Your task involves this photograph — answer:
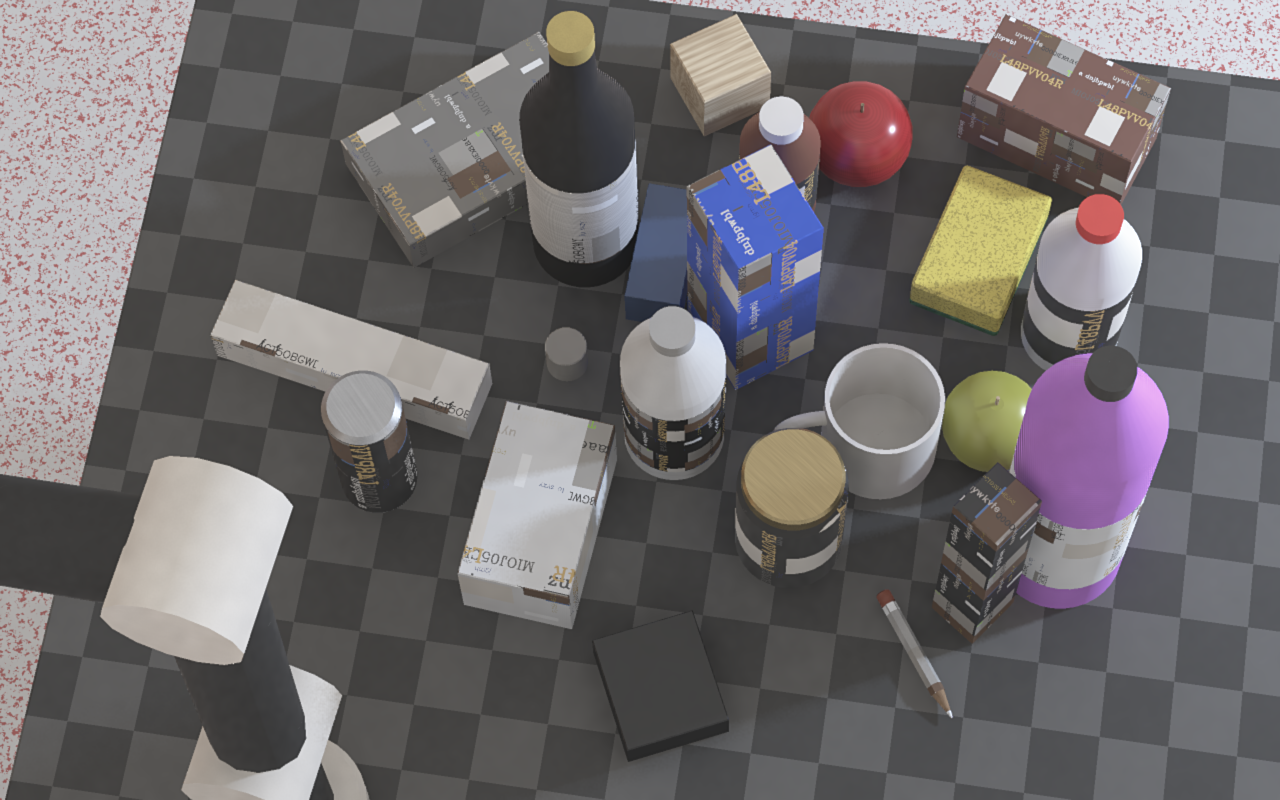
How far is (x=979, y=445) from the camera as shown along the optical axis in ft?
7.005

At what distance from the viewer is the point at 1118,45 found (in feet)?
10.365

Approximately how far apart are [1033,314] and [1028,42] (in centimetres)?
20.2

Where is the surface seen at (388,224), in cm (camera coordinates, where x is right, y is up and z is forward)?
(-17.9, 12.5, 225.0)

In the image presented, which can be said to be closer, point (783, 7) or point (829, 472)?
point (829, 472)

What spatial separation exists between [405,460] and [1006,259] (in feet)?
1.460

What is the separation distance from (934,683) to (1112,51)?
1.204 m

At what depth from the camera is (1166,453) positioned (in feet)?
7.173

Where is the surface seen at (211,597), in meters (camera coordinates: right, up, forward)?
(-0.215, -0.099, 1.582)

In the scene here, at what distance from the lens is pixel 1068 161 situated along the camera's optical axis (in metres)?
2.230

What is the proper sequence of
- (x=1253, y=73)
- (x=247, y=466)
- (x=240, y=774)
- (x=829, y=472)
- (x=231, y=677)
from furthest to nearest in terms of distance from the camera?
(x=1253, y=73) → (x=247, y=466) → (x=829, y=472) → (x=240, y=774) → (x=231, y=677)

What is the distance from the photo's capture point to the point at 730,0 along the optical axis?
3187 mm

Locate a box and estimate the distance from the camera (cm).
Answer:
(660, 686), 209.8 cm

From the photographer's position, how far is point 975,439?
2.135m

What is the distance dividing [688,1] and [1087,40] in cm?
40.2

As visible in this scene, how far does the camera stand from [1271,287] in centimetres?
223.4

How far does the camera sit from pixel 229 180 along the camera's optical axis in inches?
89.76

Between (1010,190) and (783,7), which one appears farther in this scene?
(783,7)
